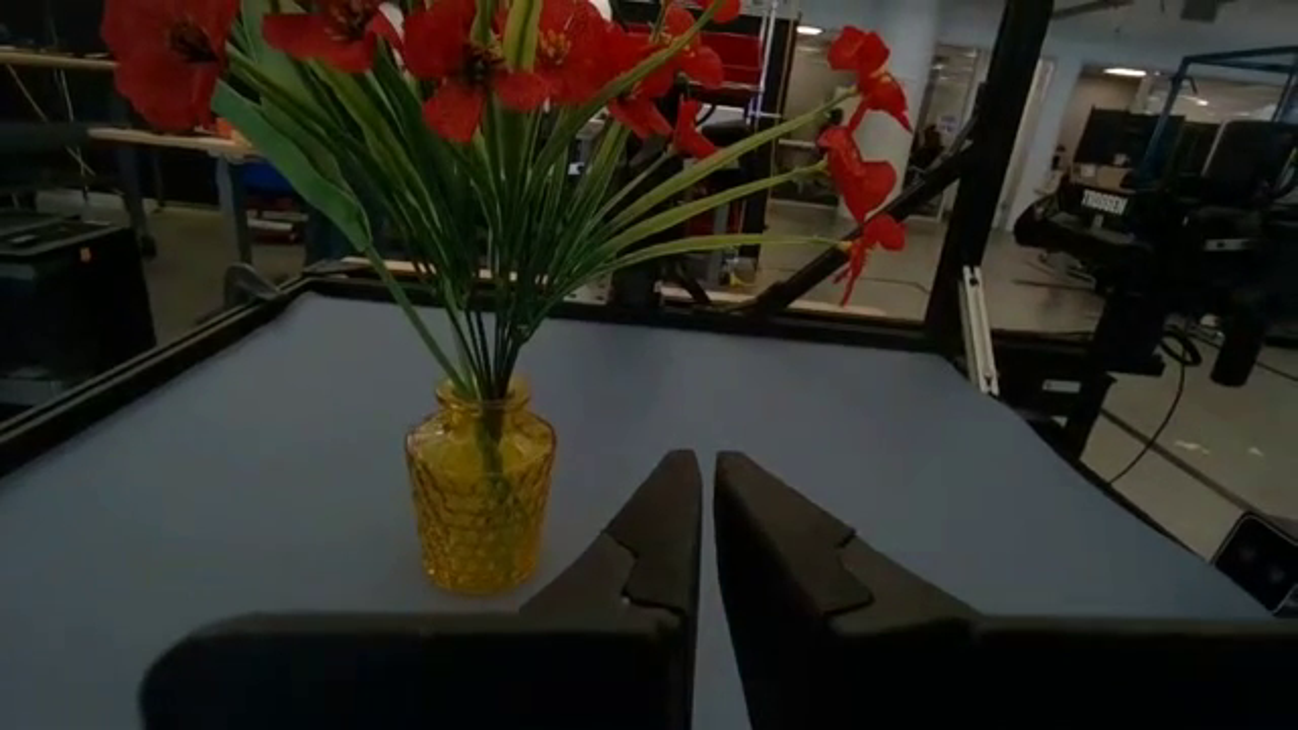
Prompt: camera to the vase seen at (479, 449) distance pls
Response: 31.1 cm.

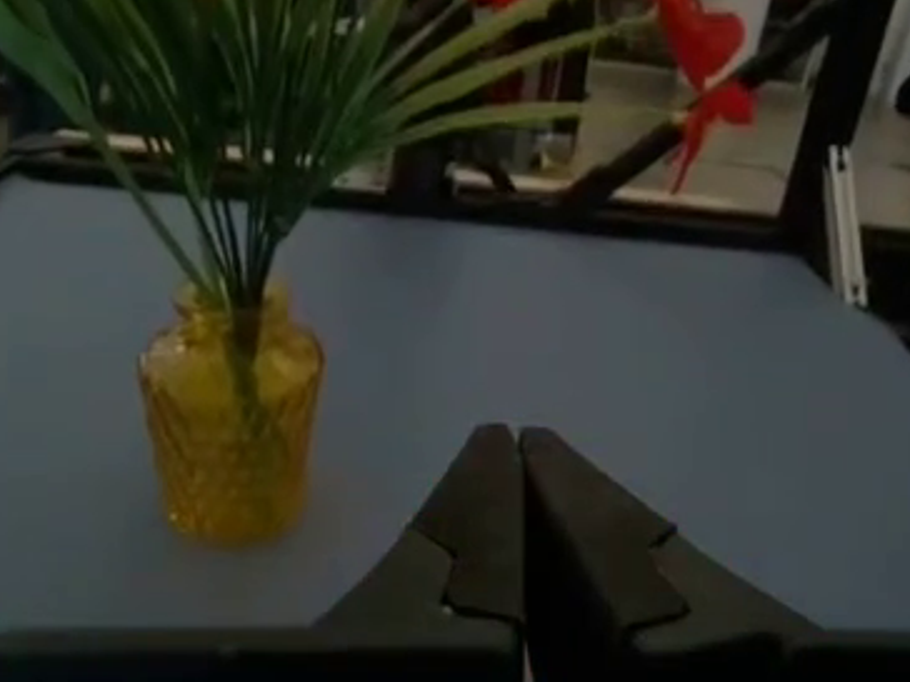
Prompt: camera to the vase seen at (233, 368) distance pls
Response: 31.3 cm.

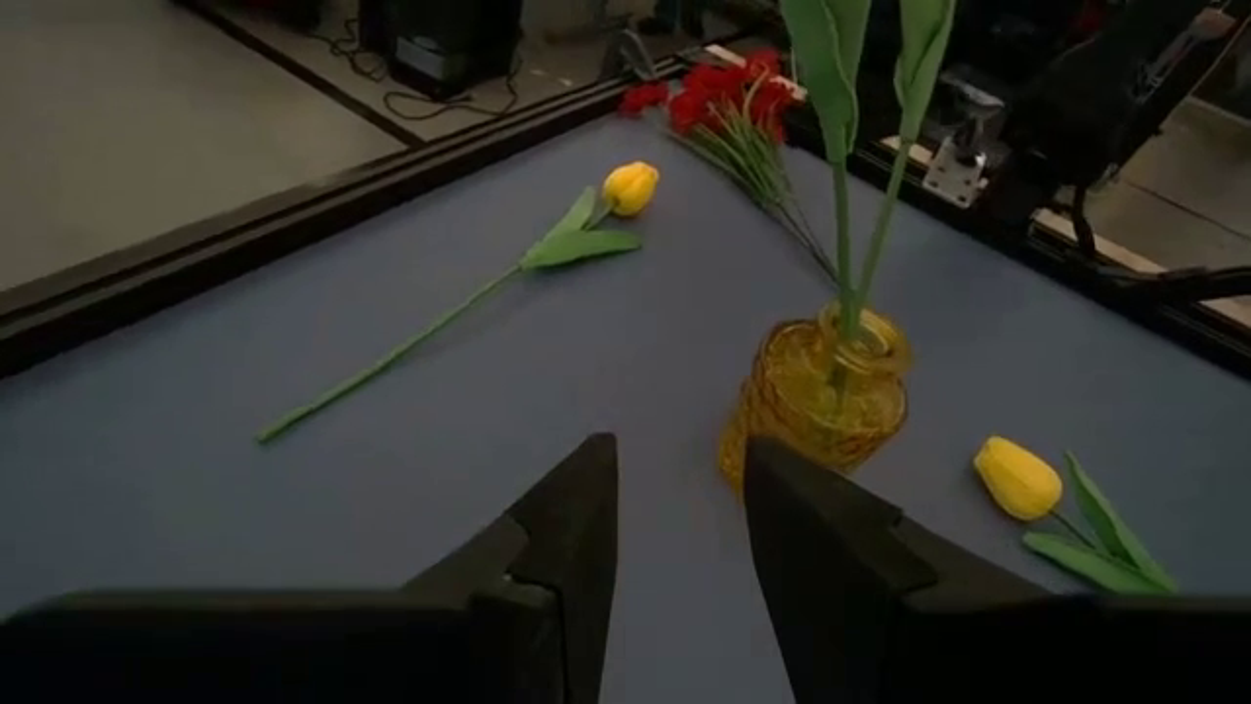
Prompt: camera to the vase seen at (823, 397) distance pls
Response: 27.8 cm.

